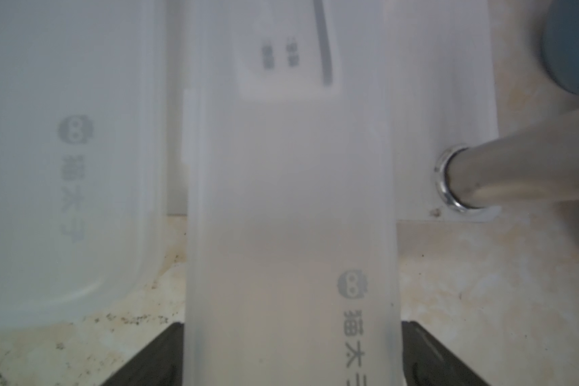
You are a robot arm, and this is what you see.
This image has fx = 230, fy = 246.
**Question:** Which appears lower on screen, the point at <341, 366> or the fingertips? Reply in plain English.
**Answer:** In the image, the point at <341, 366> appears lower than the fingertips.

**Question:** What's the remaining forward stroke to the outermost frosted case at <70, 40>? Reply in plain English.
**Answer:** Measured along the approach axis, the fingertips are short of the outermost frosted case at <70, 40> by 4.5 cm.

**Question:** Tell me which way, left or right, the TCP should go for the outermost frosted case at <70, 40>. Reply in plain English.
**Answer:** Horizontally, the outermost frosted case at <70, 40> is offset from the gripper to the left.

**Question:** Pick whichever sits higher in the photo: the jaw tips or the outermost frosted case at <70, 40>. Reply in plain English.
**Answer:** The outermost frosted case at <70, 40> is higher in the photo.

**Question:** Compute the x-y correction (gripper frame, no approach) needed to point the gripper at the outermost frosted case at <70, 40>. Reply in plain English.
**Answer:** To line the gripper up with the outermost frosted case at <70, 40> in its own frame, it should move 9.2 cm to the left and 9.9 cm up.

